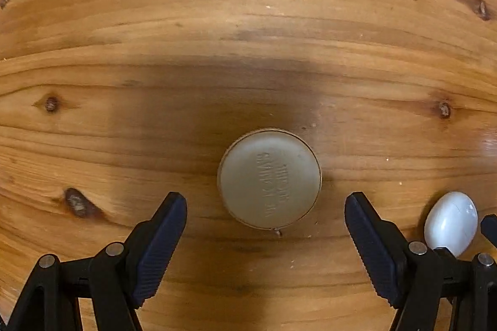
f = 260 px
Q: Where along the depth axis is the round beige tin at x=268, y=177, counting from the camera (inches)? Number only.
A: 4.9
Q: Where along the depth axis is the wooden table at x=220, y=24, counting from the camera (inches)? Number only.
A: 5.3
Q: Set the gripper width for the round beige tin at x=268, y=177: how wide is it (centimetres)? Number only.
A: 5.2
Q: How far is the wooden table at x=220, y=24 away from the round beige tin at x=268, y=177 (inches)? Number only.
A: 3.5
